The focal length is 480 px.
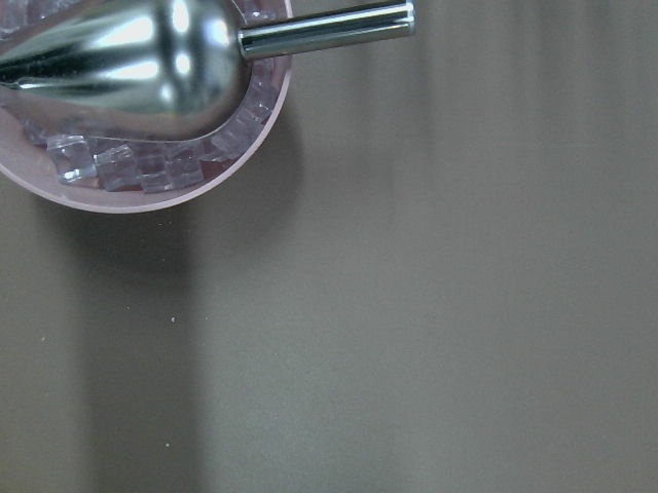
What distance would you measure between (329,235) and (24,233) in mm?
231

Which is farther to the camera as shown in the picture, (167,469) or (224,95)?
(167,469)

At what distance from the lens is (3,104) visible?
29.1 cm

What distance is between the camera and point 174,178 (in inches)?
12.52

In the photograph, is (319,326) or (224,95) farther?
(319,326)

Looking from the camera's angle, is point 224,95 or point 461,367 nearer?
point 224,95

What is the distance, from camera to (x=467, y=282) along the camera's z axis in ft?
1.26

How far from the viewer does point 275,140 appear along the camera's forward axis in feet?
1.21

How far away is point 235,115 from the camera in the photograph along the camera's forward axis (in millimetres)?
286

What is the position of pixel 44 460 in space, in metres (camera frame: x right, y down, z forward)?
(-0.220, 0.167, 0.365)

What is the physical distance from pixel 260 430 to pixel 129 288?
0.15 m

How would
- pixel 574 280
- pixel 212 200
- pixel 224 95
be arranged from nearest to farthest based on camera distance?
pixel 224 95, pixel 212 200, pixel 574 280

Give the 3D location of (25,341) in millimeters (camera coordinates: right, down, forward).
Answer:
(-232, 74, 361)

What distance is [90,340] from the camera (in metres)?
0.36

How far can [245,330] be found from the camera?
1.223 ft

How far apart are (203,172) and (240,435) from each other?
208 mm

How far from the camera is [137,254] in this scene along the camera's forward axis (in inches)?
14.34

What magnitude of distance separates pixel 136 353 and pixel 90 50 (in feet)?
0.72

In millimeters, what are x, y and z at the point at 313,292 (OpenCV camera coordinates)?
(-14, 37, 375)

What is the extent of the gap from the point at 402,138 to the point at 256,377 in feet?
0.73

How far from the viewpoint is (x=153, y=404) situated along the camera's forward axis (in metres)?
0.37

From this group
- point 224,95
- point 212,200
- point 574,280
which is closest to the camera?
point 224,95
